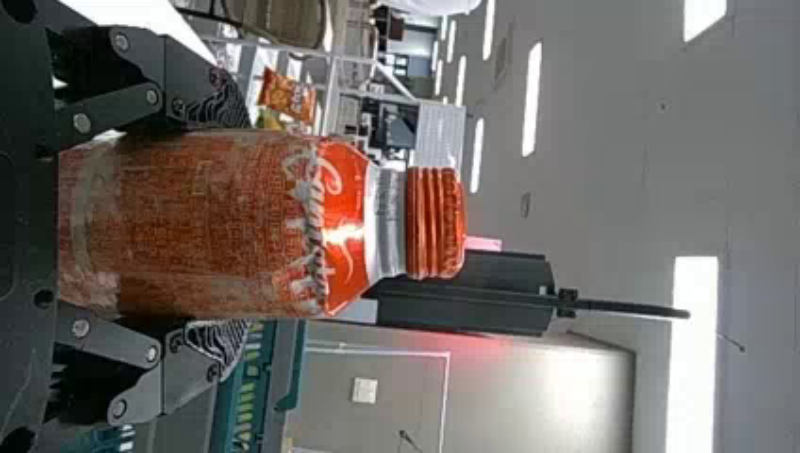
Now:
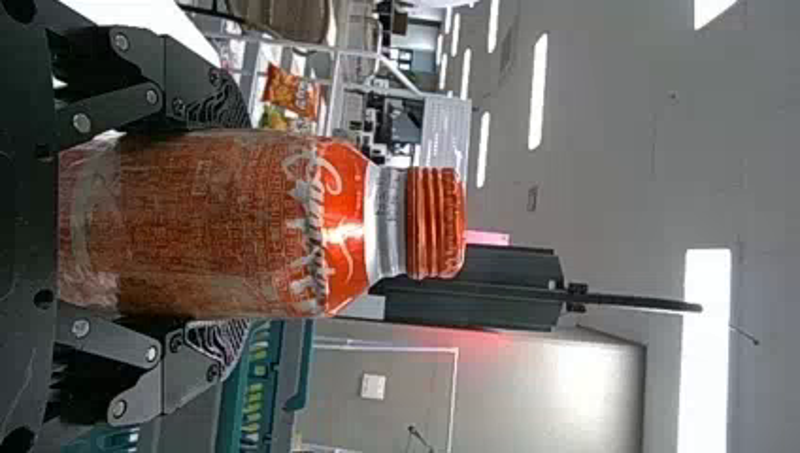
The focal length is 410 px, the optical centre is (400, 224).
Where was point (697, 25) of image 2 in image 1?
[686, 39]
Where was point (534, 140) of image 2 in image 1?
[528, 147]
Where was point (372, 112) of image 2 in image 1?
[367, 116]
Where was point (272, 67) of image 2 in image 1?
[268, 71]
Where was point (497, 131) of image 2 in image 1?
[491, 137]
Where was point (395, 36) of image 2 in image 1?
[391, 42]
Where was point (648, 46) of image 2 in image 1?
[639, 56]
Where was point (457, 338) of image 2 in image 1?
[449, 343]
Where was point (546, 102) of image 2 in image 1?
[539, 110]
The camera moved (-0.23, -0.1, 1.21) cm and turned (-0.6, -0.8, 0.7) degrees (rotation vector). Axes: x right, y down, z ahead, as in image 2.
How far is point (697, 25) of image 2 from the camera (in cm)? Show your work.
Match in image 1: (686, 39)
Lens distortion: small
Corrected for the turn = (686, 39) rotated by (0.6, 0.8, -0.7) degrees = (694, 28)
Disparity in x = 694 - 697 = -3 px, too small to triangulate
Estimated depth ≈ 221.3 cm
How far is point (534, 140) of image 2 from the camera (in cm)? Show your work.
Match in image 1: (528, 147)
Lens distortion: small
Corrected for the turn = (528, 147) rotated by (0.6, 0.8, -0.7) degrees = (534, 141)
Disparity in y = 141 - 140 = 1 px, too small to triangulate
Estimated depth ≈ 455.8 cm
